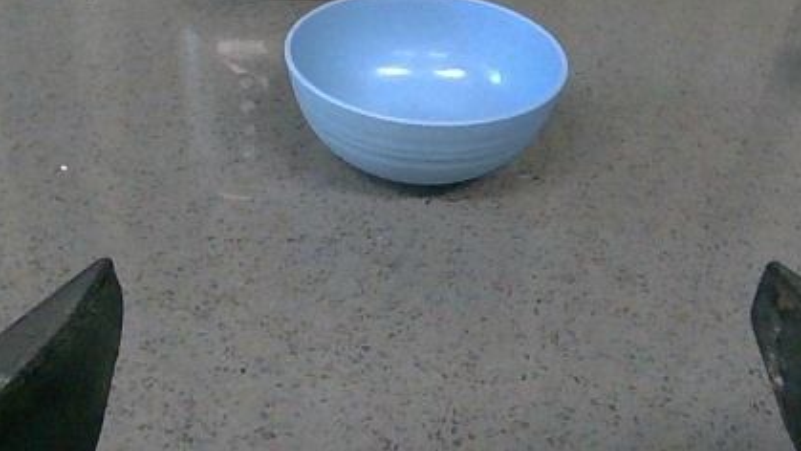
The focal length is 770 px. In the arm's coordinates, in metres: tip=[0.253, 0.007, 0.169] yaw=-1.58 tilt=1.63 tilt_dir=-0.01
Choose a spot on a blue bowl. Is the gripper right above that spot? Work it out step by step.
Blue bowl: pixel (423, 85)
Where the gripper would land: below the image
Error right in the image ≈ 0.029 m
Error up in the image ≈ 0.307 m
Image right, in the arm's axes = (cos(yaw), sin(yaw)) = (cos(-1.58), sin(-1.58)) = (-0.009, -1.000)
Image up, in the arm's axes = (-sin(yaw), cos(yaw)) = (1.000, -0.009)
Move = error right × image right + error up × image up = 0.029 × (-0.009, -1.000) + 0.307 × (1.000, -0.009) = (0.307, -0.032) m
New position = tip + move = (0.253, 0.007) + (0.307, -0.032) = (0.560, -0.025) m
Distance to move = √(0.307² + (-0.032)²) = 0.309 m
Lined up (within 0.02 m)? 0.309 ≥ 0.02, so no
